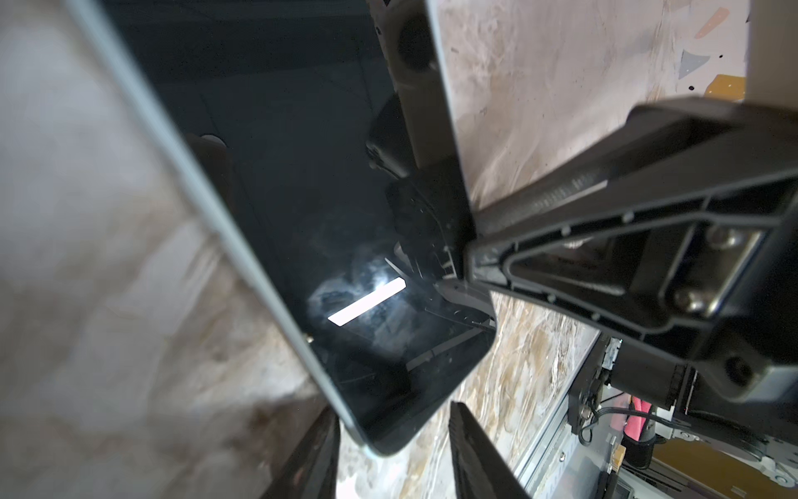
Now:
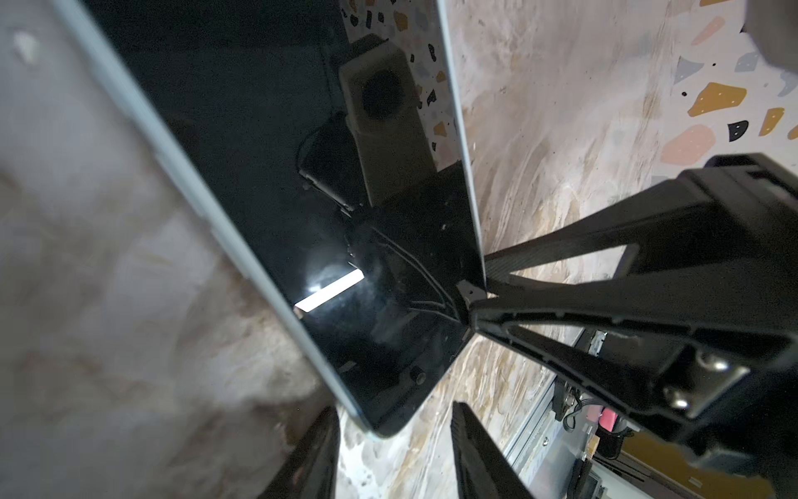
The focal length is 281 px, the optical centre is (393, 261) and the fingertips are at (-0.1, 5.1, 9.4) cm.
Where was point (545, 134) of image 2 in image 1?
[534, 147]
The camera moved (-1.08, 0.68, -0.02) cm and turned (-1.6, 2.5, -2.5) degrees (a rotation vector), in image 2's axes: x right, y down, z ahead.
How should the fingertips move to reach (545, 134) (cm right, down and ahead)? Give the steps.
Match in image 1: (534, 147)
Lens distortion: small
Without the rotation = (534, 147) rotated by (1.6, -2.5, 2.5) degrees = (525, 146)
Shift in x = 525 - 545 = -20 px
Pixels from centre = 525 - 393 = 132 px
Depth = (focal length * move right - pixels from centre * move ahead) / shift = (281 * (-1.08) - 132 * (-0.02)) / (-20) = (-303.48 - (-2.64)) / (-20) = -300.84 / (-20) = 15.0 cm
Right of the camera: about 8.1 cm
Down from the camera: about -6.4 cm
From the fingertips = (right, down, depth) - fingertips = (8.1, -6.4, 15.0) - (-0.1, 5.1, 9.4) = (8.2, -11.5, 5.6) cm
Between the fingers? no
